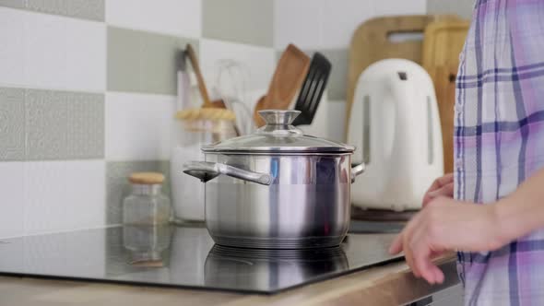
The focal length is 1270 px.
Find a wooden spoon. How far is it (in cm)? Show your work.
Pixel: (284, 82)
Edges: (258, 125), (301, 52)
Size in the image = √((301 - 258)² + (125 - 52)²) = 85 px
Physical size ≈ 15.0 cm
Distance from the camera = focal length · physical size / size in the image = 1270 · 15.0 / 85 = 224.1 cm
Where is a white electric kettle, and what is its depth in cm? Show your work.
Pixel: (396, 136)
Edges: (394, 208), (396, 59)
Size in the image = √((396 - 394)² + (208 - 59)²) = 149 px
Physical size ≈ 25.4 cm
Distance from the camera = focal length · physical size / size in the image = 1270 · 25.4 / 149 = 216.5 cm
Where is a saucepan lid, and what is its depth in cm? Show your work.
Pixel: (277, 139)
Edges: (204, 147), (353, 147)
Size in the image = 353 - 204 = 149 px
Physical size ≈ 19.8 cm
Distance from the camera = focal length · physical size / size in the image = 1270 · 19.8 / 149 = 168.8 cm
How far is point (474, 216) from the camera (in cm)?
146.2
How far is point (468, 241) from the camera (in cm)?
146.3
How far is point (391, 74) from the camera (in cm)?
216.2
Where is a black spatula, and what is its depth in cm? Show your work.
Pixel: (313, 88)
Edges: (300, 124), (323, 55)
Size in the image = √((323 - 300)² + (124 - 55)²) = 73 px
Physical size ≈ 12.4 cm
Distance from the camera = focal length · physical size / size in the image = 1270 · 12.4 / 73 = 215.7 cm
